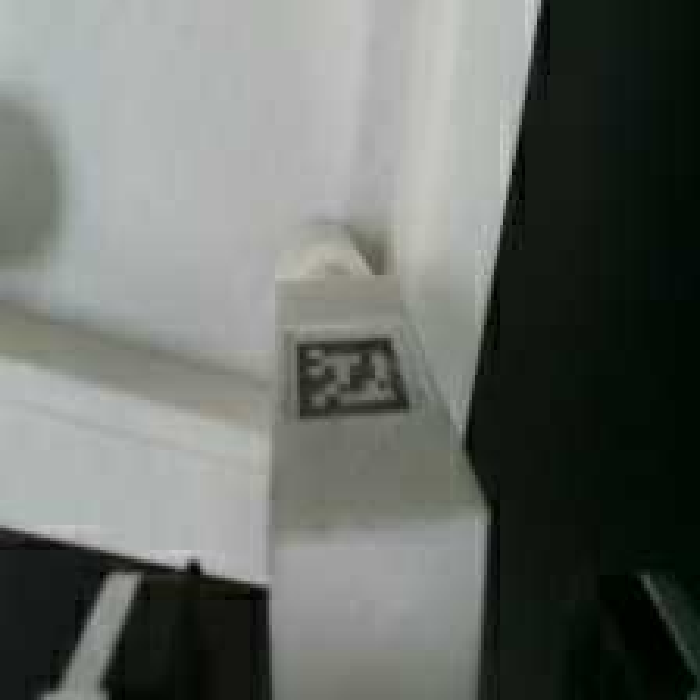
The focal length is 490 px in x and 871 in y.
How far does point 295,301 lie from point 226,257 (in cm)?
5.2

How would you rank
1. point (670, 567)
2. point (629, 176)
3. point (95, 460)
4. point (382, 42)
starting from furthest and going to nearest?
point (670, 567) > point (629, 176) > point (382, 42) > point (95, 460)

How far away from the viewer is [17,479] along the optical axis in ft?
0.443

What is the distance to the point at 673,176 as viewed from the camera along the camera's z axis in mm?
187

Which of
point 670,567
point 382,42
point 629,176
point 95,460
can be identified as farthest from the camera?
point 670,567

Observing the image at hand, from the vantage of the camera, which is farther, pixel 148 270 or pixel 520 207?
pixel 520 207

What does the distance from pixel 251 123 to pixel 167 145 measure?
2.6 centimetres

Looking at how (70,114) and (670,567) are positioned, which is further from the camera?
(670,567)

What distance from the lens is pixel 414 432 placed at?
8.4 cm

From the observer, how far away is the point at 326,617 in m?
0.070

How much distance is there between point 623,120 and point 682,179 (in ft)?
0.099

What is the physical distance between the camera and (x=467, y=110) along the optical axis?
0.463 ft

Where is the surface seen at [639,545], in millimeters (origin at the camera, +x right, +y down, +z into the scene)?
(120, 48, 209)

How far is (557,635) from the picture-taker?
20.9cm

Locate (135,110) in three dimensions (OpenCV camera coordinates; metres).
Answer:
(-0.066, -0.040, 0.150)

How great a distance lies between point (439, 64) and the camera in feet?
0.451

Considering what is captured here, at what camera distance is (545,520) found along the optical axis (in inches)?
7.84

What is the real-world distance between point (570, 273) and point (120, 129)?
0.157 m

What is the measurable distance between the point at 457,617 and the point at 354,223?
10.5 centimetres

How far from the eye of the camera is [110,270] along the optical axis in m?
0.156

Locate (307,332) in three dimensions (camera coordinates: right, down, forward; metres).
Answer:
(-0.010, -0.001, 0.108)

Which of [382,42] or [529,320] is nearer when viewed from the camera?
[382,42]

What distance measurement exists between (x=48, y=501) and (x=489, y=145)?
0.137 m
